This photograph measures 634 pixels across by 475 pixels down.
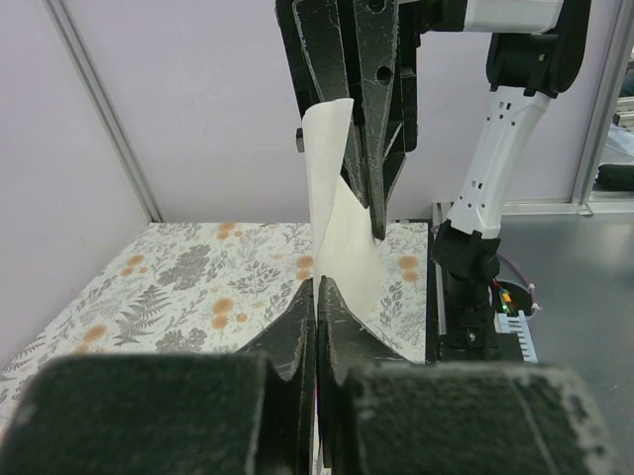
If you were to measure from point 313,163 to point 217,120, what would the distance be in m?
0.783

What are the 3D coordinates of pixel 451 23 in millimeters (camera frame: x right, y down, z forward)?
(103, -174, 310)

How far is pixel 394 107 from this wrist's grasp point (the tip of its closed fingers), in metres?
0.128

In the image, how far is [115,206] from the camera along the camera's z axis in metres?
0.927

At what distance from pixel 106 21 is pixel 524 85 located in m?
0.792

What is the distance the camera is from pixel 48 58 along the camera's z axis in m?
0.756

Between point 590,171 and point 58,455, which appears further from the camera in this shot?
point 590,171

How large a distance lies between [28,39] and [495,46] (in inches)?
32.01

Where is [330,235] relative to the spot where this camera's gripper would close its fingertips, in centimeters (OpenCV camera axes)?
(0.5, -2.1, 1.0)

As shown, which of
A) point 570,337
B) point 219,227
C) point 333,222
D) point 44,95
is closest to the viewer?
point 333,222

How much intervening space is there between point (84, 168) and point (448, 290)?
2.594 feet

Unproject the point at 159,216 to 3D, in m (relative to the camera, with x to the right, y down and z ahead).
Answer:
(-0.444, -0.061, 1.055)

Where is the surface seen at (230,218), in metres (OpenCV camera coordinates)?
(-0.242, -0.054, 1.015)

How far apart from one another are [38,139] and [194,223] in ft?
1.193

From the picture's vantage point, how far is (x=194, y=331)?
67.5 centimetres

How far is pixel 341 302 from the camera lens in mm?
118

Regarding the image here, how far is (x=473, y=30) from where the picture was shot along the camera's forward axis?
351mm

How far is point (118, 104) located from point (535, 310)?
0.944m

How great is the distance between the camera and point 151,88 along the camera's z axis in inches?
33.27

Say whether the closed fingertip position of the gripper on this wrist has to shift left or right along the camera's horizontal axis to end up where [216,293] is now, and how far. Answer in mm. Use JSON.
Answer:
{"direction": "left", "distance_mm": 203}

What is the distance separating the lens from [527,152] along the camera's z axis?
77.4cm

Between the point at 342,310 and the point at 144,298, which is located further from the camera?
the point at 144,298

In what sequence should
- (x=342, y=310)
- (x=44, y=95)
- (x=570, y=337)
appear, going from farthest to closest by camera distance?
1. (x=44, y=95)
2. (x=570, y=337)
3. (x=342, y=310)

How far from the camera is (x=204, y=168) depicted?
0.942 metres

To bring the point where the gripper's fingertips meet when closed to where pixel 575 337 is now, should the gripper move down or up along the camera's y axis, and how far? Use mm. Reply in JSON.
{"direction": "down", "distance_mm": 122}

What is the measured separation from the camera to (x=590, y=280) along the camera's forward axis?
2.068 feet

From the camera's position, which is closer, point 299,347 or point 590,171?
point 299,347
